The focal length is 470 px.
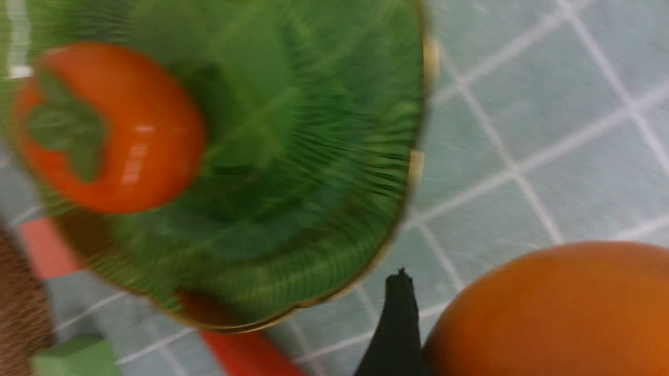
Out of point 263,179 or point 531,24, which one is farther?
point 263,179

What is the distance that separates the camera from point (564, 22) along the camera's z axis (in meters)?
0.176

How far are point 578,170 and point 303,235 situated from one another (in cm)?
12.2

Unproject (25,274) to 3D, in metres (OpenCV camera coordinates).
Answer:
(-0.230, 0.056, 0.343)

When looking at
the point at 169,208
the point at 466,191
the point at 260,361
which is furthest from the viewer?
the point at 169,208

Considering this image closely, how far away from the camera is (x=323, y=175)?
224 mm

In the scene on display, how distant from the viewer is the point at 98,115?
20.5 cm

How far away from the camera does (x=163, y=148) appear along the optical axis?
217 millimetres

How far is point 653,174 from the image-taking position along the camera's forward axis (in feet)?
0.572

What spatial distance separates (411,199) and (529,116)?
0.061 meters

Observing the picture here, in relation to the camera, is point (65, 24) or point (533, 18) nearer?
point (533, 18)

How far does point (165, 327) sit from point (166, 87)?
0.510 feet

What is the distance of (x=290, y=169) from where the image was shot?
0.236 meters

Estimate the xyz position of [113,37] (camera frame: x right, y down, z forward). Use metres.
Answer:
(-0.129, -0.089, 0.266)

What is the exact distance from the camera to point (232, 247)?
25.4 centimetres

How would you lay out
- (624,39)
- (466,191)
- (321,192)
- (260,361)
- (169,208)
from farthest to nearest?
(169,208)
(260,361)
(321,192)
(466,191)
(624,39)

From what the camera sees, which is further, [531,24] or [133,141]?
[133,141]

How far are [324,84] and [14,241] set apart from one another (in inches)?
10.91

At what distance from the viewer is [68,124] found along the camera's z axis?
8.16 inches

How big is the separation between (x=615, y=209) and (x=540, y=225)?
0.089 ft

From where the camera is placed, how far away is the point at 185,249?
0.878 ft

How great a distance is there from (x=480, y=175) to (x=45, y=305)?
0.320 m

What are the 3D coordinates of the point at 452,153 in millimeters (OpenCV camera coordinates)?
(46, -19, 204)
